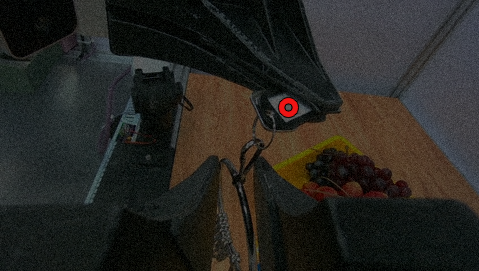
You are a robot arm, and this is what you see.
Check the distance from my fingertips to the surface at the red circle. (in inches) 2.1 inches
